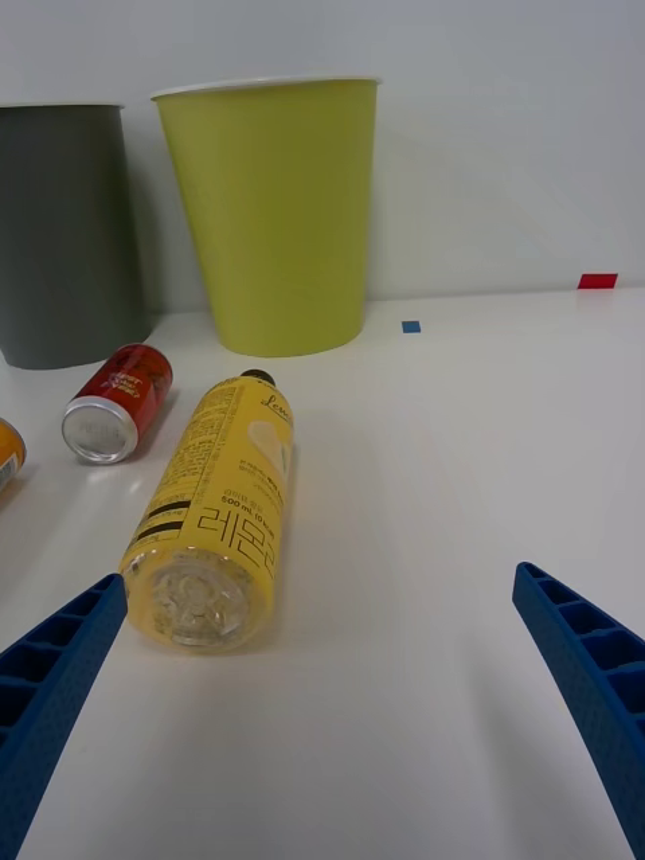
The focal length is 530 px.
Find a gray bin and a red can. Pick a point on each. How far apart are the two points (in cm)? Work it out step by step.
Gray bin: at (62, 242), depth: about 48.5 cm
Red can: at (117, 402), depth: about 34.9 cm
Offset in the image plane: about 18.8 cm
Depth offset = 48.5 - 34.9 = 13.6 cm
Straight-line distance = sqrt(offset in the image plane^2 + depth offset^2) = sqrt(18.8^2 + 13.6^2) = 23.2 cm
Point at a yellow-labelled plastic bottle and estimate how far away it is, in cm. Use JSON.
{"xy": [222, 504], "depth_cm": 21.7}
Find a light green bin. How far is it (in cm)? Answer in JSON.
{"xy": [274, 214], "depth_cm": 44.8}
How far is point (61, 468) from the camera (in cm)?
37.0
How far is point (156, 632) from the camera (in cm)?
22.2
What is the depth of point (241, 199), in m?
0.441
